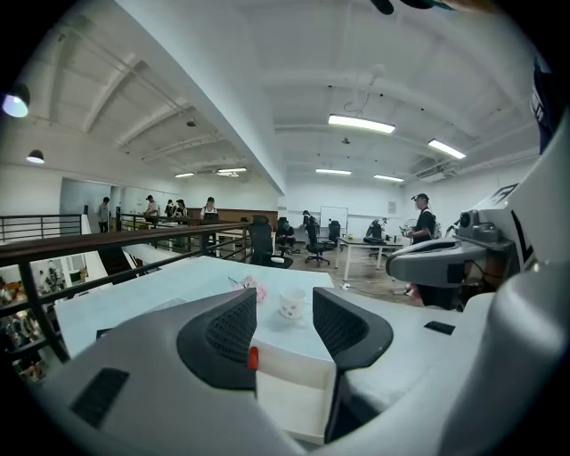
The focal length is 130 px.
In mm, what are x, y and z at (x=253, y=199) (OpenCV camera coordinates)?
(-1332, -1075, 5433)

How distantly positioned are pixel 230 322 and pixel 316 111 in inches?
142.73

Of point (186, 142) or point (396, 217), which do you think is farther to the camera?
point (396, 217)

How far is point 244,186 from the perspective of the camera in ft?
17.78

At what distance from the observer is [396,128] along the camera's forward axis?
2342mm

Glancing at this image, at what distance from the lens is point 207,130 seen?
9.407 ft

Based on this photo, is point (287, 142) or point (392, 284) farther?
point (287, 142)

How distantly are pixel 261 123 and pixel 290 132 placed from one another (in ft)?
4.03

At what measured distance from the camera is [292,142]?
360.8cm

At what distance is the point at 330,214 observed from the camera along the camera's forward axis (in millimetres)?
5334

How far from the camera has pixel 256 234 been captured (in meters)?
2.12

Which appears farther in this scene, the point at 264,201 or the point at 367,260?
the point at 264,201

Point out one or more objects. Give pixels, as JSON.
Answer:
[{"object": "box", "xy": [294, 375]}]

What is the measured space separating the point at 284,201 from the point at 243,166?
2.13 metres

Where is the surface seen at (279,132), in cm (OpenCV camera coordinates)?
(-16.7, -245.4, 311.2)

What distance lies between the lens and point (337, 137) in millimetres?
3208

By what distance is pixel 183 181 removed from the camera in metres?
5.31

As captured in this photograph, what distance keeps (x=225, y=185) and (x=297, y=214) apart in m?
3.32
